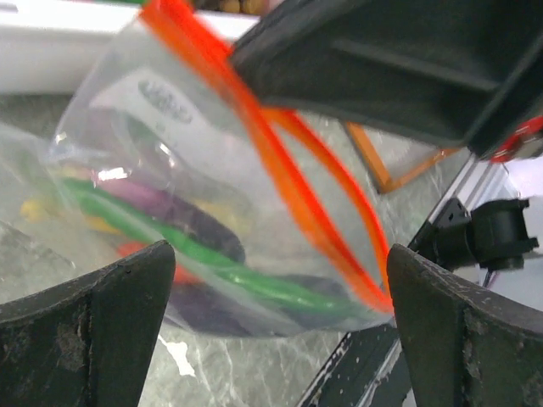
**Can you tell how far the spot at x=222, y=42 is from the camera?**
4.2in.

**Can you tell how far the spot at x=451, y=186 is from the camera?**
23.9in.

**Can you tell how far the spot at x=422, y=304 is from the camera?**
4.1in.

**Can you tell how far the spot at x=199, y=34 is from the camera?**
4.0in.

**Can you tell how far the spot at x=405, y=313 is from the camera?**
4.7in.

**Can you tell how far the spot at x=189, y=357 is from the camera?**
13.8in.

